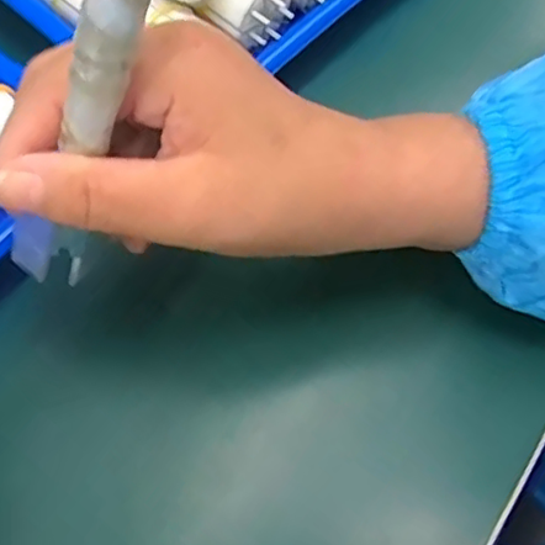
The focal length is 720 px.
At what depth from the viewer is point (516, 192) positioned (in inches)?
10.03

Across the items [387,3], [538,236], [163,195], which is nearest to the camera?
[163,195]

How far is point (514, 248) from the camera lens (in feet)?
0.86

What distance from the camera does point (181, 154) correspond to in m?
0.21

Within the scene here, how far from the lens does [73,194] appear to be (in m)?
0.20

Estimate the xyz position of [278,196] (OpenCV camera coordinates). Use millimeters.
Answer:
(1, -23, 218)

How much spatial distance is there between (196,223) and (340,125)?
6.1 cm

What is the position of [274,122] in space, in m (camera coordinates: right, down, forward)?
(0.000, -0.046, 0.216)

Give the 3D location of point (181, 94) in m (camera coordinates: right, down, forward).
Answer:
(-0.027, -0.052, 0.206)

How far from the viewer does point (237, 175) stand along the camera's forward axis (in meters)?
0.21

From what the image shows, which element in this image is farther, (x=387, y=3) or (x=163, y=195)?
(x=387, y=3)

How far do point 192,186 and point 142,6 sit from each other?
0.05 m

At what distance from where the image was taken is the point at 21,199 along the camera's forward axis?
20.6 cm

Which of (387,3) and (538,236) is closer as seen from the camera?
(538,236)

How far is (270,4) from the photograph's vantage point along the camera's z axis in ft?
1.12

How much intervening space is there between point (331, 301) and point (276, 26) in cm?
14.3

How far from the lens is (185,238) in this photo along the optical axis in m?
0.22

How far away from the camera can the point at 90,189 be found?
204 millimetres

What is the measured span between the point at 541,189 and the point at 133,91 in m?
0.14

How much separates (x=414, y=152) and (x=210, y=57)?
0.262 feet

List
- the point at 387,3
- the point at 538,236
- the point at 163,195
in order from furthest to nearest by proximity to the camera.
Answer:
the point at 387,3, the point at 538,236, the point at 163,195

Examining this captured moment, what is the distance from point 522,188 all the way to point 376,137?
0.180 feet
